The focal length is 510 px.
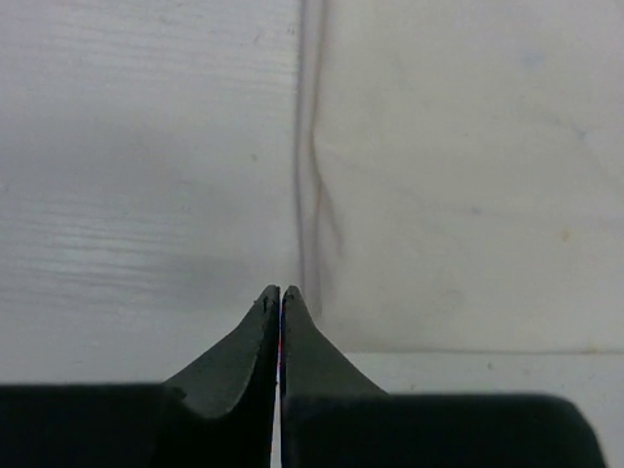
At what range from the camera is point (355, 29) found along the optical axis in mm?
187

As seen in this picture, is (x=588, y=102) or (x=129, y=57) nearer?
(x=129, y=57)

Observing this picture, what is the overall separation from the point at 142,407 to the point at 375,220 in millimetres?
174

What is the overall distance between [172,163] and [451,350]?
5.54 inches

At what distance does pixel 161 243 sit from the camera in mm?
194

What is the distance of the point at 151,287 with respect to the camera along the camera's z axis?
0.197 metres

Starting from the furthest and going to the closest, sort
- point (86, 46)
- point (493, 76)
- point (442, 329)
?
1. point (442, 329)
2. point (493, 76)
3. point (86, 46)

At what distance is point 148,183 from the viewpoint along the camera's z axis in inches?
7.42

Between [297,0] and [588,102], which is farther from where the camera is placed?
[588,102]

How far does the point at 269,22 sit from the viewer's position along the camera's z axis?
18.3cm

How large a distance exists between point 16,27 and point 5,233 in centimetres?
7.3

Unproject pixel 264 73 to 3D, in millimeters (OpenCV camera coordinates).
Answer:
(-18, -59, 186)

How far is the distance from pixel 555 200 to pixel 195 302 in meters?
0.155

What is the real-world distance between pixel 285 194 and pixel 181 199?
1.56 inches

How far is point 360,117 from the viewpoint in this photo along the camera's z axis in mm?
194

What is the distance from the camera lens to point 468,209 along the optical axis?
20.8 centimetres

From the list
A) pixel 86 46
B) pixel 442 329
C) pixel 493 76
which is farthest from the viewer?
pixel 442 329

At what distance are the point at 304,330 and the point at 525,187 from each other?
139mm

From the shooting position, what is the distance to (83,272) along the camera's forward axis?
0.192m

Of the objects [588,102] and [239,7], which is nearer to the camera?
[239,7]

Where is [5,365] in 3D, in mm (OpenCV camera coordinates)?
(-120, 52, 195)

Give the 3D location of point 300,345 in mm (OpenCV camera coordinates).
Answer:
(-2, 22, 102)

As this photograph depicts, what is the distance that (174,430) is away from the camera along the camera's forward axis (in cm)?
4.0
